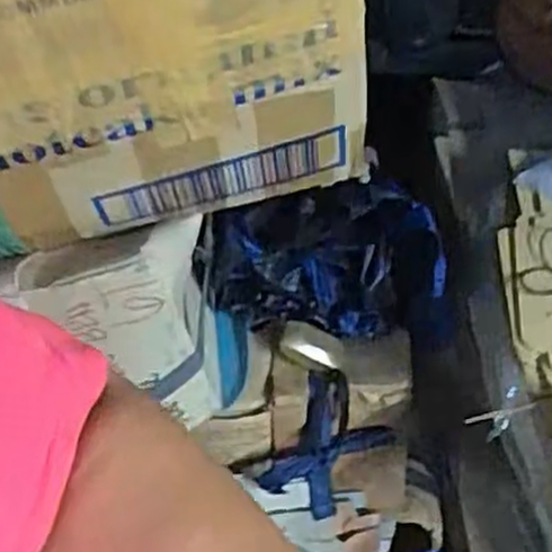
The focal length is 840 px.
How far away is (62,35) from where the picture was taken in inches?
16.75

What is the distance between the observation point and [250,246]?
1.975ft

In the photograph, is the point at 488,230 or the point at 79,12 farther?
the point at 488,230

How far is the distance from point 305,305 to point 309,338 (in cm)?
2.9

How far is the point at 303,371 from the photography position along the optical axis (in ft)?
2.102

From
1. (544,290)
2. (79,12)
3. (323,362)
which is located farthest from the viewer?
(323,362)

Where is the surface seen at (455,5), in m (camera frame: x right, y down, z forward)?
(0.185, -0.271, 0.911)

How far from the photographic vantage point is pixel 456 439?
0.731m

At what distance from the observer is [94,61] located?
440 mm

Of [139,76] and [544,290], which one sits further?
[544,290]

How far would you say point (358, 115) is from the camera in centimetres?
52.6

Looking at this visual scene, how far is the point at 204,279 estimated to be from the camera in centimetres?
65.6

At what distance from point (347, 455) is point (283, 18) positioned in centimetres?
36.1

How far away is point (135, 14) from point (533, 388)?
0.324 metres

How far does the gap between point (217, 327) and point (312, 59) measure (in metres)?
0.269

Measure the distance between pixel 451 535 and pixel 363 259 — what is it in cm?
27.9

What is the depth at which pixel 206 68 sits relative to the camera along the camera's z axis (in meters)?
0.464

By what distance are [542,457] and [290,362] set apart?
0.703 feet

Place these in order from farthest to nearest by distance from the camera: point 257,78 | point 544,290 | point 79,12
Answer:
point 544,290 → point 257,78 → point 79,12

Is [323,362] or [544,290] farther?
[323,362]

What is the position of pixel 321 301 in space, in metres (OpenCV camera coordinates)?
(0.036, 0.022, 0.657)

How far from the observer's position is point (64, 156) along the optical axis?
485 mm

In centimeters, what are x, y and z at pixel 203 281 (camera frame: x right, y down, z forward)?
(-5.6, 0.6, 65.7)
